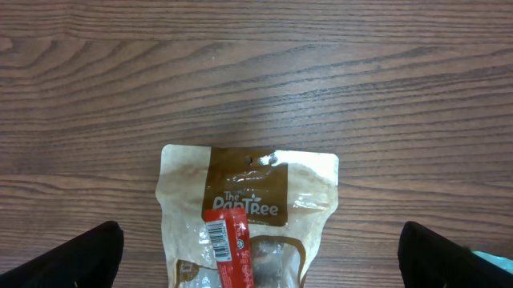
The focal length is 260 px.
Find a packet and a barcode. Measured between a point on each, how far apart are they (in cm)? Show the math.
Packet: pixel (278, 183), depth ≈ 22.4 cm
Barcode: pixel (216, 226), depth ≈ 20.5 cm
Difference across the image ≈ 5.9 cm
Depth difference = 22.4 - 20.5 = 1.9 cm
Total distance = √(difference across the image² + depth difference²) = √(5.9² + 1.9²) = 6.2 cm
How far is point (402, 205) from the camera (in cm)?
23.8
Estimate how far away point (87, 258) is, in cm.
7.5
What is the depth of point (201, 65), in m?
0.230
